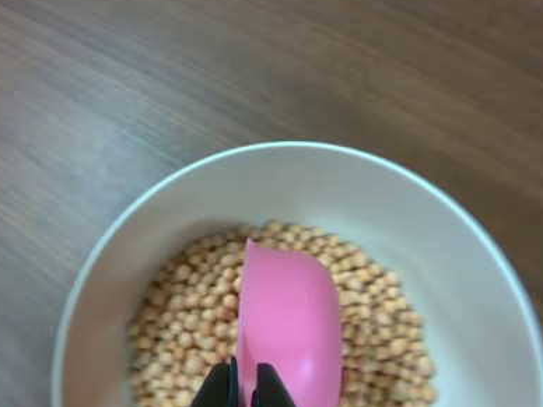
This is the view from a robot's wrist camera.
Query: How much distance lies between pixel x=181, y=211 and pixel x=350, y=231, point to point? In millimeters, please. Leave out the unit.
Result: 79
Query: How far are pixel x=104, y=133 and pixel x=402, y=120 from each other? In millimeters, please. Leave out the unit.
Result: 200
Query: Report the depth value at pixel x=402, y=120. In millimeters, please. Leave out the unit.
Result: 302
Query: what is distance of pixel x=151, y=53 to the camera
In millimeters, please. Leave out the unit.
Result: 330
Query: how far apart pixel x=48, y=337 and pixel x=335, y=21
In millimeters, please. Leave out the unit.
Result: 286
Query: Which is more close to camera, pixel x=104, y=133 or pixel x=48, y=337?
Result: pixel x=48, y=337
